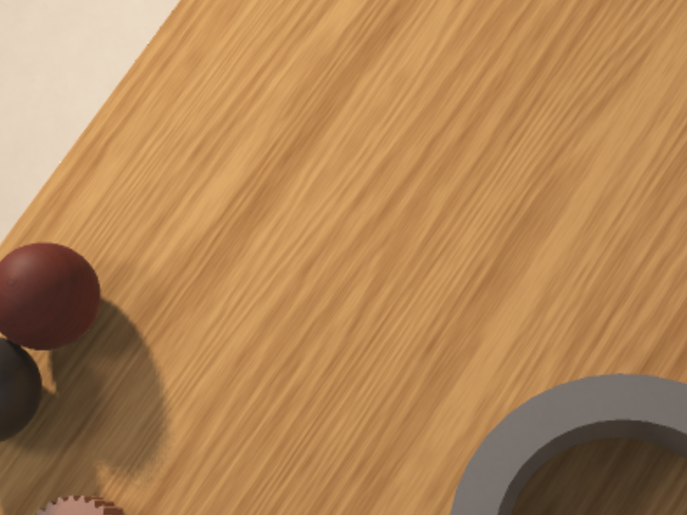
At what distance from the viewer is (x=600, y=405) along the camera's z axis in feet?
0.805

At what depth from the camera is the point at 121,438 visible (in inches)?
13.15

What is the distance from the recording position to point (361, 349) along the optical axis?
1.049 feet

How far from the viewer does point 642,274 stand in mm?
301

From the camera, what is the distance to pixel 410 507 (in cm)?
29.7

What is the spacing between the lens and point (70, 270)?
326mm

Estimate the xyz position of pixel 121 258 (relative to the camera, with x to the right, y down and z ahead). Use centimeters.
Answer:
(-9.3, 0.1, 35.9)

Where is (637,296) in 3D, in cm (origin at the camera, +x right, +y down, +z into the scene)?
(10.4, 1.4, 29.9)

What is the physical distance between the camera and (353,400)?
0.315m

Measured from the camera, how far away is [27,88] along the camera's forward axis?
153.4 centimetres
